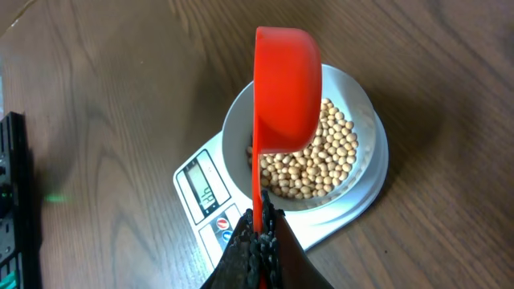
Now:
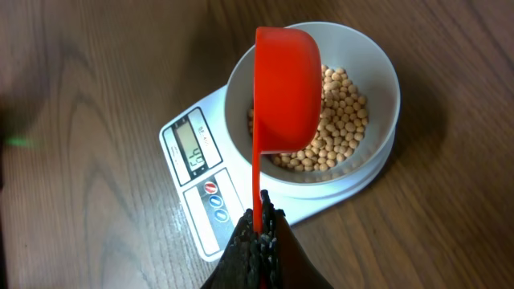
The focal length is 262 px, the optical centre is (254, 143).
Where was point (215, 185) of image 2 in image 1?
[226, 221]
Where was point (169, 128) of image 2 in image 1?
[182, 171]
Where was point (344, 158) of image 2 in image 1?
[339, 182]
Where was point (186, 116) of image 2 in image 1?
[195, 158]
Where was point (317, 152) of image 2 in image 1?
[314, 179]
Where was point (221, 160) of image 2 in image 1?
[229, 197]
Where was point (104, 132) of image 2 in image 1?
[125, 181]
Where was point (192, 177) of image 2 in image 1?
[205, 215]
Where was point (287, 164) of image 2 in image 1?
[287, 194]
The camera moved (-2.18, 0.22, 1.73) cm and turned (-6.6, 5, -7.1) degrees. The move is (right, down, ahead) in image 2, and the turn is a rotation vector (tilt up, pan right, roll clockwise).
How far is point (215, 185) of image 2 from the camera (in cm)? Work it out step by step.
Match in image 1: (226, 221)
Lens distortion: small
With the camera's turn undone = (226, 221) rotated by (6.6, -5, 7.1) degrees = (196, 185)
Shift in x = 196 − 215 = -19 px
Pixels from centre = 196 − 254 = -58 px
Depth = (focal length × move right − pixels from centre × move ahead) ÷ shift = (262 × (-2.18) − (-58) × 1.73) ÷ (-19) = (-571.16 − (-100.34)) ÷ (-19) = -470.82 ÷ (-19) = 24.8 cm
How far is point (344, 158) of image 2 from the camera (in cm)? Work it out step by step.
Match in image 1: (339, 182)
Lens distortion: small
With the camera's turn undone = (339, 182) rotated by (6.6, -5, 7.1) degrees = (310, 159)
Shift in x = 310 − 344 = -34 px
Pixels from centre = 310 − 254 = 56 px
Depth = (focal length × move right − pixels from centre × move ahead) ÷ shift = (262 × (-2.18) − 56 × 1.73) ÷ (-34) = (-571.16 − 96.88) ÷ (-34) = -668.04 ÷ (-34) = 19.6 cm
